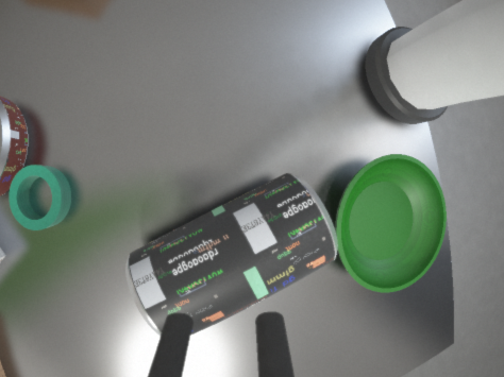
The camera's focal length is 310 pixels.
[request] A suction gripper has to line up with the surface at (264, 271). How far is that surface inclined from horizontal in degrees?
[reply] 11
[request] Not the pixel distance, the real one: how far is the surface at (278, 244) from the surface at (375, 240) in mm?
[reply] 118
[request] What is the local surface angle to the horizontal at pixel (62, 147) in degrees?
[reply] 0
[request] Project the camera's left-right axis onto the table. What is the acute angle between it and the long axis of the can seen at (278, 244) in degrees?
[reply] 26
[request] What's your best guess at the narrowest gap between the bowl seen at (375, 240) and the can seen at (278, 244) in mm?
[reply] 9
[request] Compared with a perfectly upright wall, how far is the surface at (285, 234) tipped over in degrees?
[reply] 78
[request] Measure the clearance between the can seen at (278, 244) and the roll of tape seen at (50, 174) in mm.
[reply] 62
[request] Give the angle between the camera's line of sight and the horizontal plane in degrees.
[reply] 80
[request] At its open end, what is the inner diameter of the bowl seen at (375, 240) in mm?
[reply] 103
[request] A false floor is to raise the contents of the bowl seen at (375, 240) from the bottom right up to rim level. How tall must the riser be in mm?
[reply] 22
